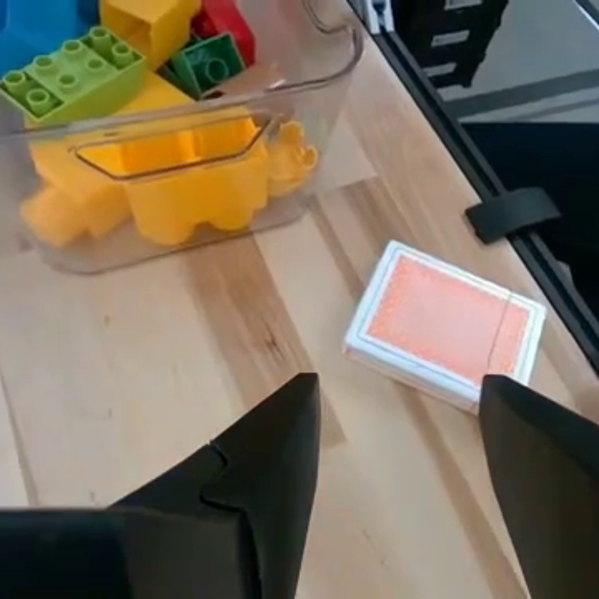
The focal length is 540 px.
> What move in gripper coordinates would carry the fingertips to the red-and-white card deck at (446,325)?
34 mm right, 48 mm down, 158 mm forward
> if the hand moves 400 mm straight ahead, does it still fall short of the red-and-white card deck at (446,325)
no
